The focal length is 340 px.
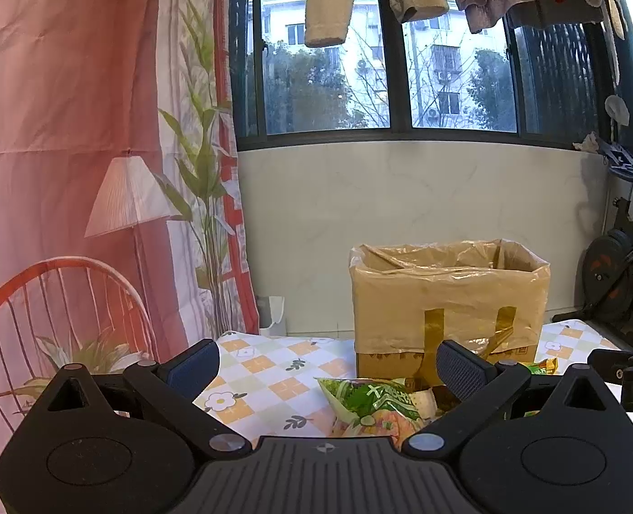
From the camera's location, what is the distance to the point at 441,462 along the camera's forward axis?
52mm

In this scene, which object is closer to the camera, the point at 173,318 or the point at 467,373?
the point at 467,373

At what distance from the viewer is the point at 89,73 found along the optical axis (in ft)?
1.220

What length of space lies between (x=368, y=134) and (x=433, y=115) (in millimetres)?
386

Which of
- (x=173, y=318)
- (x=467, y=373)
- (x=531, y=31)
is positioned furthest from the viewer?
(x=531, y=31)

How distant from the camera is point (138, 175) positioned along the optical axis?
52.6 cm

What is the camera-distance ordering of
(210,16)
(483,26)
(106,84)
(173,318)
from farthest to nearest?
(483,26)
(210,16)
(173,318)
(106,84)

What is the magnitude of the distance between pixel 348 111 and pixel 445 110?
530 millimetres

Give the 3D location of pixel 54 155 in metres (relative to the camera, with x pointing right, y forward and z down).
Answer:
(-0.349, 0.335, -0.137)

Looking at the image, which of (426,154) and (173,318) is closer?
(173,318)

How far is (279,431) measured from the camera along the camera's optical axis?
1.504 feet

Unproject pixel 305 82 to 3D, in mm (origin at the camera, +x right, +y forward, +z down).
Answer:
(-63, 1635, -931)

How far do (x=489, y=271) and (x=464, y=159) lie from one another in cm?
132.7

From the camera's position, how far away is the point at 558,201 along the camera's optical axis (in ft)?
5.028

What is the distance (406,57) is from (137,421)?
1.936 metres

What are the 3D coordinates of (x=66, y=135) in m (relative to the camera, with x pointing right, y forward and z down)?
(-0.347, 0.351, -0.169)

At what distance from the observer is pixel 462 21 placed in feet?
4.804

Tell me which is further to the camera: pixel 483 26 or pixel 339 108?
pixel 339 108

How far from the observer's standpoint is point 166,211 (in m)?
0.623

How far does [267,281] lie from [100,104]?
1.364m

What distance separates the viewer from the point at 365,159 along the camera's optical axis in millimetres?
1574

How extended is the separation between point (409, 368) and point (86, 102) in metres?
0.638

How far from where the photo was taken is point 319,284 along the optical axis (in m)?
1.718
